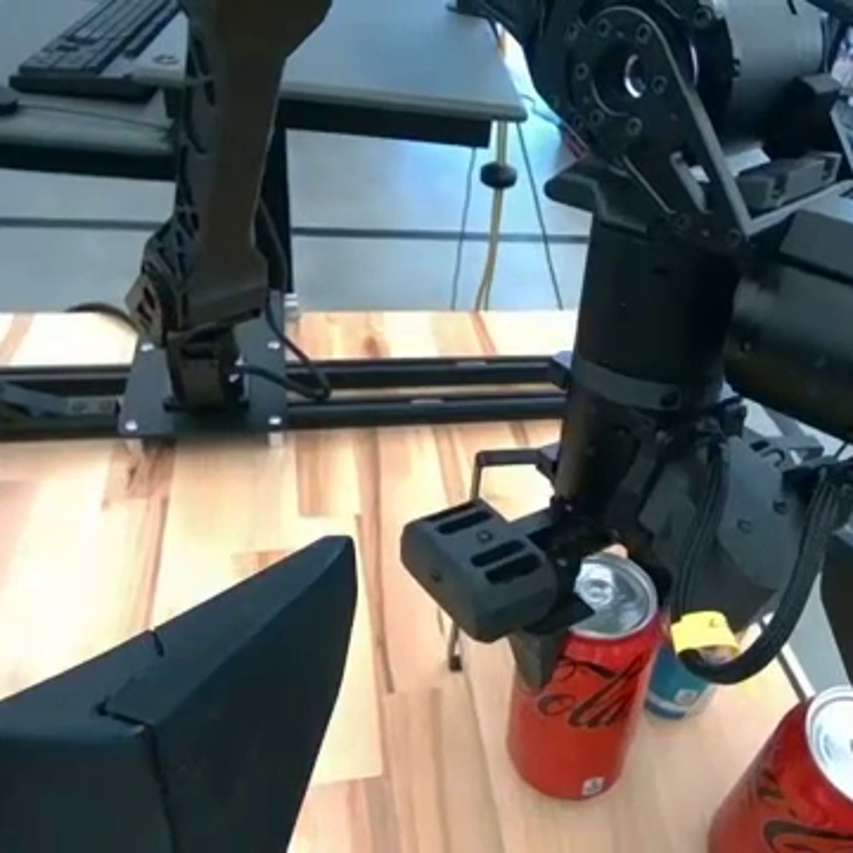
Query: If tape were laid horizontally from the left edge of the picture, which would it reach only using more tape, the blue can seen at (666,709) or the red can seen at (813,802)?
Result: the red can
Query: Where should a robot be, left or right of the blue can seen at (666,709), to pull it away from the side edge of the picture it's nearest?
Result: left
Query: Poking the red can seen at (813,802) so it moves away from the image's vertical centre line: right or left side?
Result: left
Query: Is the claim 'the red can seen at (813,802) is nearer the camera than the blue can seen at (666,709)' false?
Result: no
